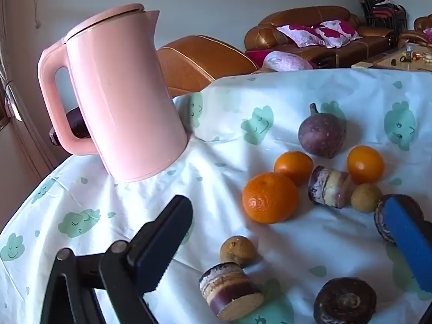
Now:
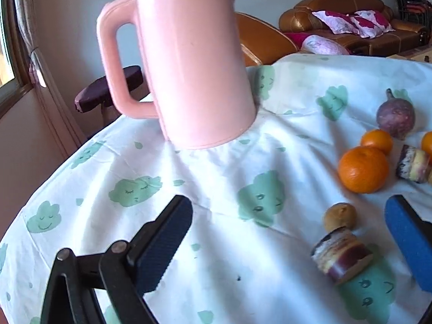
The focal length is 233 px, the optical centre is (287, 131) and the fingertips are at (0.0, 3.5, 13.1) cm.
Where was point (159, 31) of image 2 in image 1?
[84, 74]
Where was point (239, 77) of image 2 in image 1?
[163, 110]
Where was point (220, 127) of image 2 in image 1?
[148, 160]
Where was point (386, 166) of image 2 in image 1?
[293, 193]
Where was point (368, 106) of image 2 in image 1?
[293, 125]
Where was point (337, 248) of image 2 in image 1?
[214, 285]
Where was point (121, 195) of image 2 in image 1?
[69, 226]
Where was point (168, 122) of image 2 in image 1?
[106, 157]
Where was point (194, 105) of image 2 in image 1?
[121, 142]
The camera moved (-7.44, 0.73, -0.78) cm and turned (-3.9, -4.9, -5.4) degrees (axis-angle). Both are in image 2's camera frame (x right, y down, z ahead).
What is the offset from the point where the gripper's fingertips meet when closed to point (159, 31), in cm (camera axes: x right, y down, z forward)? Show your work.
Same point in image 1: (84, 74)
Lens distortion: too large to triangulate
Depth ≈ 20.8 cm
Right of the camera ≈ -14.0 cm
Down from the camera ≈ -10.8 cm
From the fingertips = (right, down, depth) − fingertips = (-14.0, -10.8, 20.8) − (0.0, 3.5, 13.1) = (-14.0, -14.3, 7.7) cm
Between the fingers? no
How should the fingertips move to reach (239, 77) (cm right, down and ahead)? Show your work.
Same point in image 1: (163, 110)
Lens distortion: too large to triangulate
Depth ≈ 29.0 cm
Right of the camera ≈ -6.3 cm
Down from the camera ≈ -6.8 cm
From the fingertips = (right, down, depth) − fingertips = (-6.3, -6.8, 29.0) − (0.0, 3.5, 13.1) = (-6.3, -10.3, 15.9) cm
Between the fingers? no
